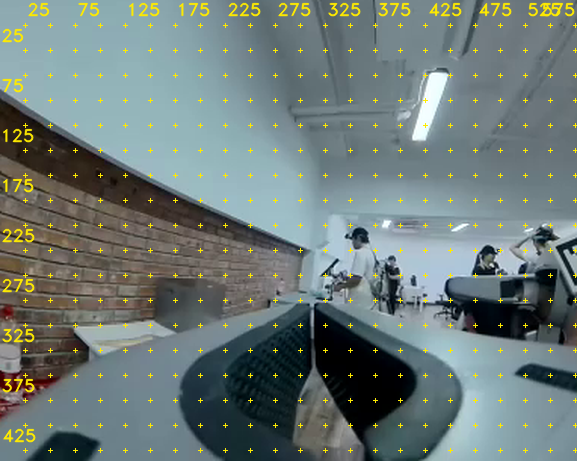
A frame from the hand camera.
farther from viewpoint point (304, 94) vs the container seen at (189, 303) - Point (304, 94).
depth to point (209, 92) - 1.1 m.
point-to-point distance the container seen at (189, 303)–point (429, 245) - 5.1 m.
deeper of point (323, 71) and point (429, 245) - Point (429, 245).
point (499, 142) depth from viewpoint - 2.8 m.
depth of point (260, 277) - 2.4 m.
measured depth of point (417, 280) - 4.7 m.
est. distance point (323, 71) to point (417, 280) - 4.6 m.
